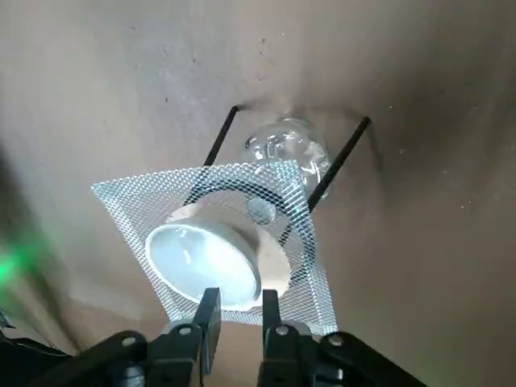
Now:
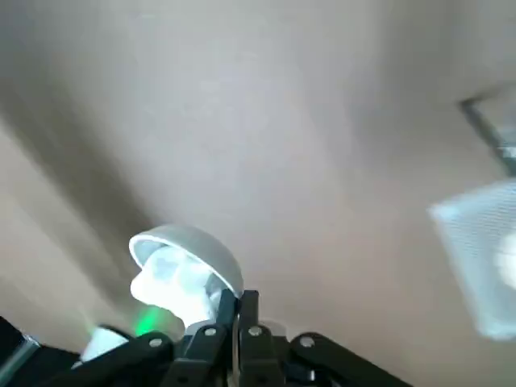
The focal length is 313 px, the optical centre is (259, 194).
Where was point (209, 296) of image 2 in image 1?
moved
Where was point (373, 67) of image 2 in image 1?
[158, 52]
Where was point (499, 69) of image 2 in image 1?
[254, 86]
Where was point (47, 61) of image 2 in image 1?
out of view
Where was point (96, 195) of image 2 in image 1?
out of view
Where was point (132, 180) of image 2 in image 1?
out of view
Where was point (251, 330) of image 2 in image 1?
on the gripper
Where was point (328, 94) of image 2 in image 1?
[123, 68]
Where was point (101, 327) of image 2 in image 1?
out of view
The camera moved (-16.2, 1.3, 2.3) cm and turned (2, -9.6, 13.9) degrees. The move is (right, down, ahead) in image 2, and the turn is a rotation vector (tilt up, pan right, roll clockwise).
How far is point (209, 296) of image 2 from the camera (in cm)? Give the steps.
In image 1: it moved, so can't triangulate
Depth by eye ~ 14.6 cm
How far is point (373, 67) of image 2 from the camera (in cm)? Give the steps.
In image 1: (158, 52)
Lens distortion: small
Without the rotation = (158, 52) rotated by (-2, 9.6, -13.9) degrees = (186, 91)
Parallax in x = 186 - 373 = -187 px
Pixels from centre = 186 - 259 = -73 px
Depth = (focal length * move right - pixels from centre * move ahead) / parallax = (313 * (-16.2) - (-73) * 2.3) / (-187) = (-5070.6 - (-167.9)) / (-187) = -4902.7 / (-187) = 26.2 cm
